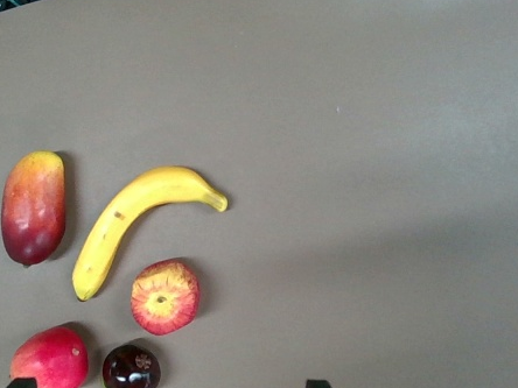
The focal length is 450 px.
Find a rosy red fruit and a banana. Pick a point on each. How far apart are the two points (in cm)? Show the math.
Rosy red fruit: pixel (51, 358), depth ≈ 45.6 cm
Banana: pixel (163, 185), depth ≈ 45.9 cm
Difference across the image ≈ 20.8 cm
Depth difference = 45.9 − 45.6 = 0.3 cm
Total distance = √(difference across the image² + depth difference²) = √(20.8² + 0.3²) = 20.8 cm
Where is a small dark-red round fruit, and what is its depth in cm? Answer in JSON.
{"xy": [130, 366], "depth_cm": 45.9}
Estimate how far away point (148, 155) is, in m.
0.494
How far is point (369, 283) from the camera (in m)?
0.476
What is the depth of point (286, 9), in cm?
46.7
